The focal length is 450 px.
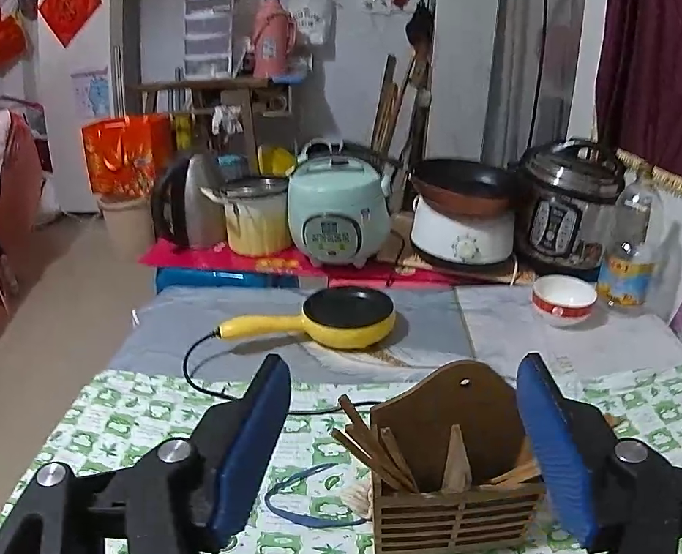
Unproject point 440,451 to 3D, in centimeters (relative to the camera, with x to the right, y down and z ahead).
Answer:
(8.2, 15.4, 36.5)

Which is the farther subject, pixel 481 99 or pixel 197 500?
pixel 481 99

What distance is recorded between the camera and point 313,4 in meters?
1.968

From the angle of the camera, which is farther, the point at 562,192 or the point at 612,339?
the point at 562,192

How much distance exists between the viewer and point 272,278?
0.953m

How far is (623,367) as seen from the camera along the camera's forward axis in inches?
23.76

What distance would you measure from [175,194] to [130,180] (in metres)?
1.023

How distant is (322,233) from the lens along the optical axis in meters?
0.879

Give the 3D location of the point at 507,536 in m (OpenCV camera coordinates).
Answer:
(0.144, 0.244, 0.348)

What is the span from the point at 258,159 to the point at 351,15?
0.910 m

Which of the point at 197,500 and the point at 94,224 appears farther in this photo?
the point at 94,224

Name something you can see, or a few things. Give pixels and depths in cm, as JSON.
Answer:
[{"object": "yellow pan", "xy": [349, 318], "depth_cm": 71.2}, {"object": "wooden utensil holder", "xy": [453, 490], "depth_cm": 31.2}, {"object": "white bowl", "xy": [565, 300], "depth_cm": 71.8}]

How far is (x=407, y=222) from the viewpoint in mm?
1057

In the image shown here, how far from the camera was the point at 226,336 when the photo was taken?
680mm

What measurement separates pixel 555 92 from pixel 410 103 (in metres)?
0.814

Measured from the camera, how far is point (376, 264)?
96.1cm

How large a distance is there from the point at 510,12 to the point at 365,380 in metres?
2.111

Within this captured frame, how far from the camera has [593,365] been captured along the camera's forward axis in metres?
0.616
